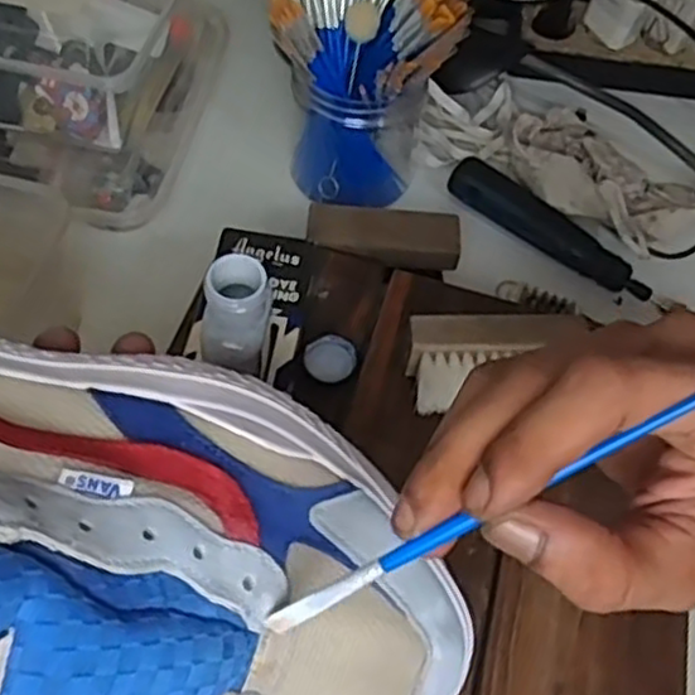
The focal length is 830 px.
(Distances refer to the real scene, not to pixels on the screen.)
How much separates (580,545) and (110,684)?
12.3 centimetres

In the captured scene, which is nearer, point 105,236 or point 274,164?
point 105,236

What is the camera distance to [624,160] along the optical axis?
1.938 ft

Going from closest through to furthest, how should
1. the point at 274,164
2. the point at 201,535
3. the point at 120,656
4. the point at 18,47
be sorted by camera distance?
the point at 120,656 < the point at 201,535 < the point at 18,47 < the point at 274,164

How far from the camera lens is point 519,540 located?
225 mm

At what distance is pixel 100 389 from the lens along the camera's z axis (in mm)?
272

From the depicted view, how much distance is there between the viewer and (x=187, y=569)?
242 mm

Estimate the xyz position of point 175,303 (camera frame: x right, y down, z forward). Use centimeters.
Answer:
(-10.8, -2.9, 52.3)

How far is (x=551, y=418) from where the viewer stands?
0.696ft

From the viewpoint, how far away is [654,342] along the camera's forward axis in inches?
9.06

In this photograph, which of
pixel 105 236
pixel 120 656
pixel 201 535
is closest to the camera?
pixel 120 656

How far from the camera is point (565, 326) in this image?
0.436 meters

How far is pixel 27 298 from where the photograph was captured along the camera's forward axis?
49.9 centimetres

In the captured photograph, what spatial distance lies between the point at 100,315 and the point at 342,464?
261 millimetres

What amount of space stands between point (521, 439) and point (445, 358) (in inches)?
8.47

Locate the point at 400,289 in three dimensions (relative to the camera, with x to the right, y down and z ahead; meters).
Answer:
(0.031, -0.035, 0.483)

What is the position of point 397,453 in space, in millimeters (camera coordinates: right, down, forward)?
(25, 52, 427)

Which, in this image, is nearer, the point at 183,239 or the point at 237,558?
the point at 237,558

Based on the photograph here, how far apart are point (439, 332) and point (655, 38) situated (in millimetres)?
359

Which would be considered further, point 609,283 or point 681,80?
point 681,80

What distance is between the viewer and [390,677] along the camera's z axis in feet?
0.936

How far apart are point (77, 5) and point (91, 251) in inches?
6.19
